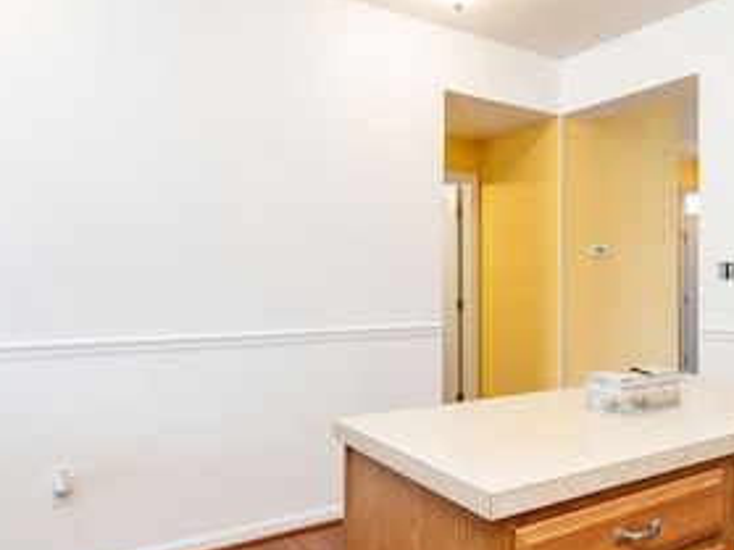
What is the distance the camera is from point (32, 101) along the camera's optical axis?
10.0ft

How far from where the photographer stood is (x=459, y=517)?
1.07m

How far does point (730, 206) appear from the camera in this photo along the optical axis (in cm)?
293

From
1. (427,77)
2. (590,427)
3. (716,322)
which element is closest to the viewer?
(590,427)

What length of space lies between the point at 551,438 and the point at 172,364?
2.29 metres

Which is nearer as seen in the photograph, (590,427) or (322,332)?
(590,427)

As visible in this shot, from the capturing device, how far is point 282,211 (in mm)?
3440

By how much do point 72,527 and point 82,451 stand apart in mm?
301

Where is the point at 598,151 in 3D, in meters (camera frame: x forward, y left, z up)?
(4.41, -1.65, 0.88)

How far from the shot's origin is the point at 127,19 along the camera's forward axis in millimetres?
3198

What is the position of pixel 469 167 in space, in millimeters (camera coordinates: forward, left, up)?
(5207, -861, 851)

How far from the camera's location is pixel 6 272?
3.01 metres

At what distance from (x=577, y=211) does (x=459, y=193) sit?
1210 millimetres

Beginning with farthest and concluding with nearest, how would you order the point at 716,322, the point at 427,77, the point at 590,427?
the point at 427,77 > the point at 716,322 > the point at 590,427

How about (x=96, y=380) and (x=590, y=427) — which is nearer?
(x=590, y=427)

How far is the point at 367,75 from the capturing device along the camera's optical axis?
364cm

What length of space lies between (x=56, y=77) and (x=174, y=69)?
43cm

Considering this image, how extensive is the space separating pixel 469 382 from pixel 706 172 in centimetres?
274

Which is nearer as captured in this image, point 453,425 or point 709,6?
point 453,425

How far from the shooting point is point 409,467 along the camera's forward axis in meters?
1.18

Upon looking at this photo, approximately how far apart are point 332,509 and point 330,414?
0.49m

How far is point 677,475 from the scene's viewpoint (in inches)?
45.4

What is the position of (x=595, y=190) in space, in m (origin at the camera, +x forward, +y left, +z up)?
(4.40, -1.63, 0.60)
